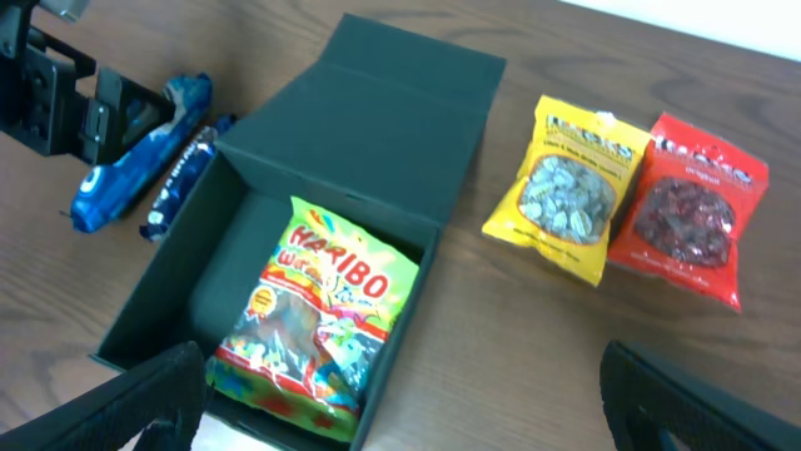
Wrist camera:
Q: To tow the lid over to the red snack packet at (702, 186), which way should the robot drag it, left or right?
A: Right.
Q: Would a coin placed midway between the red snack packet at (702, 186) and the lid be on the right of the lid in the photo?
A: Yes.
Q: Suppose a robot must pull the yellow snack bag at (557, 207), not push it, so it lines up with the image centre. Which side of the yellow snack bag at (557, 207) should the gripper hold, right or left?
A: Left.
